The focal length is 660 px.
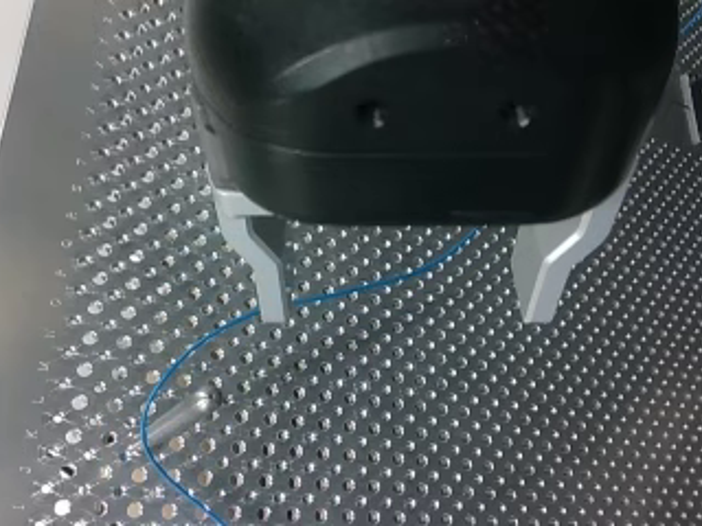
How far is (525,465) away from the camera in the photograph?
0.532 metres

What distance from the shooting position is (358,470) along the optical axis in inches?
18.43

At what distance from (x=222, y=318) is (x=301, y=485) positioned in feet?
0.410

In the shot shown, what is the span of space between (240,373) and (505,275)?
0.262 meters

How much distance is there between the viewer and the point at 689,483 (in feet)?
1.989

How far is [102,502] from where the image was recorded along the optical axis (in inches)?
15.35

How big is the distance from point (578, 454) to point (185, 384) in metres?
0.336

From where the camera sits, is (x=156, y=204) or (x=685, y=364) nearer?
(x=156, y=204)

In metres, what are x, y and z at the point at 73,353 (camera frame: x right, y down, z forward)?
(-0.170, 0.056, 0.410)

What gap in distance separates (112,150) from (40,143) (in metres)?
0.045

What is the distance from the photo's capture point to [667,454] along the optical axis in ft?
1.988

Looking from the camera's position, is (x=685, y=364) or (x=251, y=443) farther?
(x=685, y=364)

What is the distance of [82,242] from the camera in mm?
436

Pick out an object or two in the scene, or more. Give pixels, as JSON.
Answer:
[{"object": "post", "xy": [176, 415]}]

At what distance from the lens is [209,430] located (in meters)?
0.430

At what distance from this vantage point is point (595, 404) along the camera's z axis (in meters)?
0.588

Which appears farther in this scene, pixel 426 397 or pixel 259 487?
pixel 426 397

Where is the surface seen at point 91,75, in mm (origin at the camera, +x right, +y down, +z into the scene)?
(-184, -133, 479)
